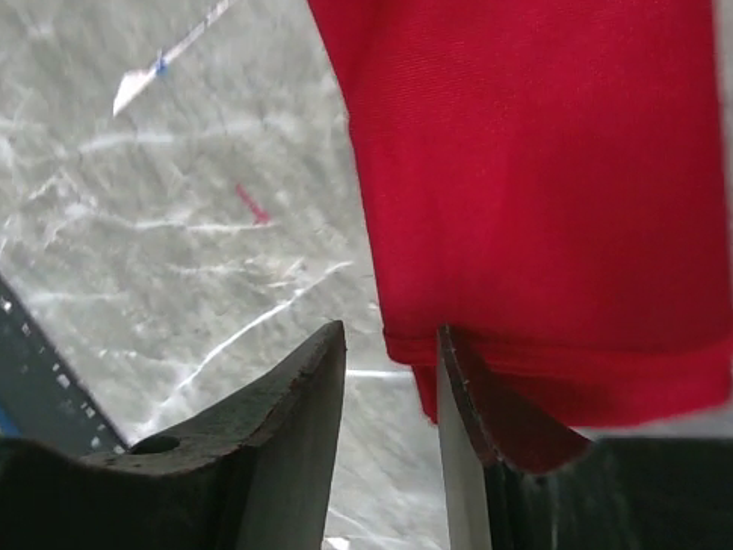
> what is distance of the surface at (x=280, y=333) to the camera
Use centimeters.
about 19.9 centimeters
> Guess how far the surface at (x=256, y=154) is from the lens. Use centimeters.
about 17.4 centimeters
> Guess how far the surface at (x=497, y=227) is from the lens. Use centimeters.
about 12.6 centimeters
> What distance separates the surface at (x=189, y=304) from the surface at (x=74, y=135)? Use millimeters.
about 67 millimeters
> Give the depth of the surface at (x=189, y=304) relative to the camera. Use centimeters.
about 21.1 centimeters
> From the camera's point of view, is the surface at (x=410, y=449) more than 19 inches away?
no
